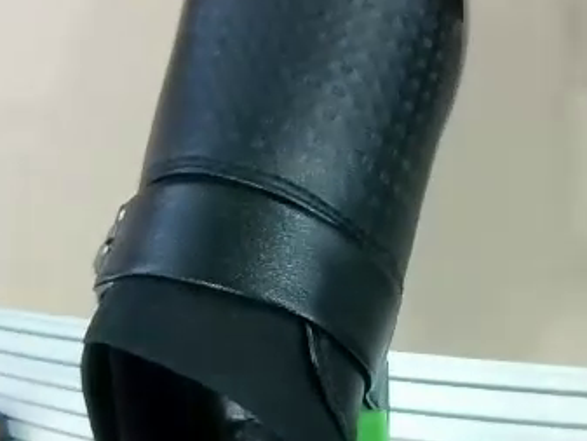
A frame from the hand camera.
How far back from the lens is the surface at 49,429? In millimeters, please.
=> 689 mm
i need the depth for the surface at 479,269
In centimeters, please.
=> 34.9 cm
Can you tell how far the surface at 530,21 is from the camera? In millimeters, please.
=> 316 mm
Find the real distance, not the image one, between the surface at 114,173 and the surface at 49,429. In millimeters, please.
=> 418 mm
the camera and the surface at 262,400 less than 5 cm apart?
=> no
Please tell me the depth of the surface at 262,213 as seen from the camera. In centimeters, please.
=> 11.7 cm
